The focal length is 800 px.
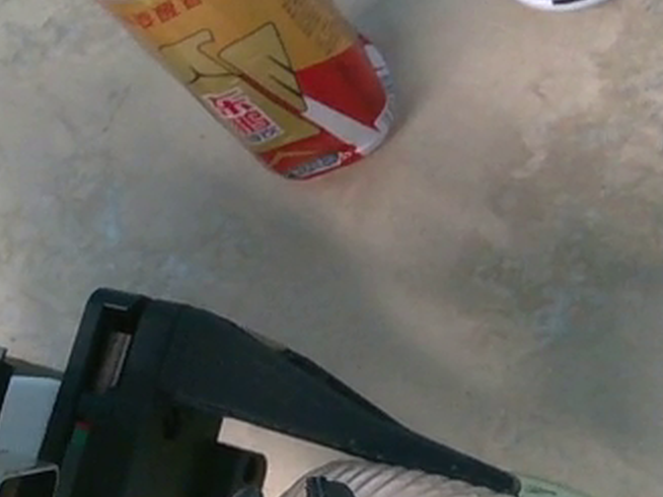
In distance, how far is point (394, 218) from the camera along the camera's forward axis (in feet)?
1.10

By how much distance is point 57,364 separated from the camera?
38.7 centimetres

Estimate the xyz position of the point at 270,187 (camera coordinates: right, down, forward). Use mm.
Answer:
(-29, -28, 367)

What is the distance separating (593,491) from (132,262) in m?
0.23

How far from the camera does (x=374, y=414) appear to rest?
0.17 meters

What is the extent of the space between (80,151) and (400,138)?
0.19 m

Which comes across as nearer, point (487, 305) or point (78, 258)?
point (487, 305)

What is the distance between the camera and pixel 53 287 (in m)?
0.41

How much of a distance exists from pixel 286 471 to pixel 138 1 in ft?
0.61

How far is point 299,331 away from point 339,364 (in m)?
0.02

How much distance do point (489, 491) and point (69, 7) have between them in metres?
0.41

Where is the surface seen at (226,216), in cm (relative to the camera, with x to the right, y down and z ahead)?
(-5.0, -1.5, 37.3)

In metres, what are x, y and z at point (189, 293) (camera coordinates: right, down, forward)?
(-0.067, 0.021, 0.368)

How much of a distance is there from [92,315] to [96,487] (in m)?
0.04

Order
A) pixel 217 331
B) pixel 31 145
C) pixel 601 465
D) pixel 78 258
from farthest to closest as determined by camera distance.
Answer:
1. pixel 31 145
2. pixel 78 258
3. pixel 601 465
4. pixel 217 331

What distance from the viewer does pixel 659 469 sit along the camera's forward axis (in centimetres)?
26.7

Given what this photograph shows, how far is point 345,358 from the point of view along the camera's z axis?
326 mm

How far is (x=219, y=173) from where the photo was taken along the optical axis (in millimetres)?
382

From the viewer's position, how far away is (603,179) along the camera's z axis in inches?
12.04

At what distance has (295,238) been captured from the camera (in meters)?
0.35

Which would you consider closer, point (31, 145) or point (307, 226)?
point (307, 226)

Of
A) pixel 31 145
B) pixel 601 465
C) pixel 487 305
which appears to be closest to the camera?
pixel 601 465
